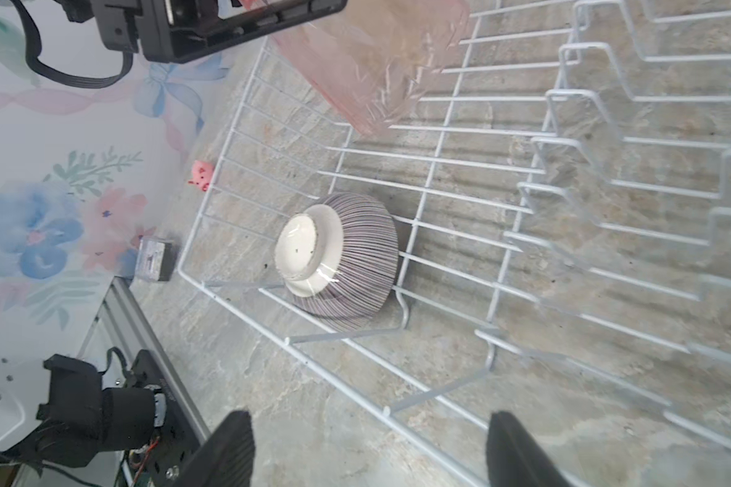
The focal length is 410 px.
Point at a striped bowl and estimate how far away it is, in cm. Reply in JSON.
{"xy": [346, 257], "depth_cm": 30.7}
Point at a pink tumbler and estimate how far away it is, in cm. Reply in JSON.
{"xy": [379, 27], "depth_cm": 19.2}
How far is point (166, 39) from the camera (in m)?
0.16
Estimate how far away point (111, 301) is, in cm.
70.7
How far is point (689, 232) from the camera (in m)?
0.24
